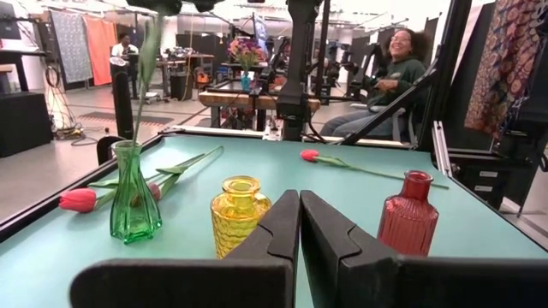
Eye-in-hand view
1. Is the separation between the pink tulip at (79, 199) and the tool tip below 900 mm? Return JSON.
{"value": true}
